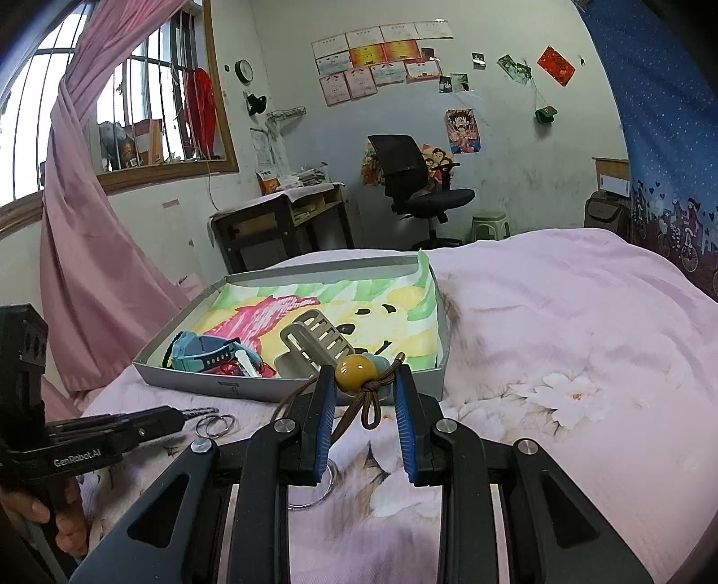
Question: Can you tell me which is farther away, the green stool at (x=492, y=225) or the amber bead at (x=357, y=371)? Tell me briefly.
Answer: Farther: the green stool

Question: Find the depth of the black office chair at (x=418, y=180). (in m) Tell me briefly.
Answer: 1.819 meters.

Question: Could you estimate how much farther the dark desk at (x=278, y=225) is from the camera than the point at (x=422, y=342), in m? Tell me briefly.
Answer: 0.803 meters, approximately.

